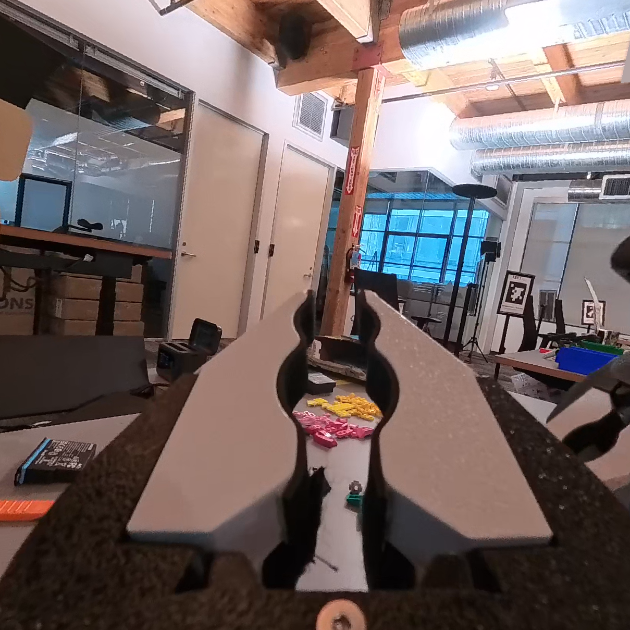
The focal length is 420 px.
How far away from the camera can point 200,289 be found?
15.299 feet

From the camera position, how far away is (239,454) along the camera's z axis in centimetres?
7.5

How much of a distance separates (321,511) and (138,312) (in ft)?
13.805

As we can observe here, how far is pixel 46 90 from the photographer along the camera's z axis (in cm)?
341.5

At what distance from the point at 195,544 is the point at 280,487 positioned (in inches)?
0.59

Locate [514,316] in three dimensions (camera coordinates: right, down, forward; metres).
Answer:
(1.440, 0.030, 2.954)

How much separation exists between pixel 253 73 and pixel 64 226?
3.258 metres

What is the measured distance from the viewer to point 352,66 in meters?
4.209

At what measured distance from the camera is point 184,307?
14.846 ft

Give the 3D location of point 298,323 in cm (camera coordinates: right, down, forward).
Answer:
(-0.4, 0.3, 11.5)

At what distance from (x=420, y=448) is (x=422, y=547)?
1.6cm

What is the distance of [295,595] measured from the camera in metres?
0.051

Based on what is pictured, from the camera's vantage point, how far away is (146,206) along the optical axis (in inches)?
161.94

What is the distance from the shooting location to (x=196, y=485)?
0.070 metres

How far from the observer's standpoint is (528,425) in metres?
0.079

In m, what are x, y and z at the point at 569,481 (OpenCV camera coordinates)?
(0.044, 0.029, 0.068)
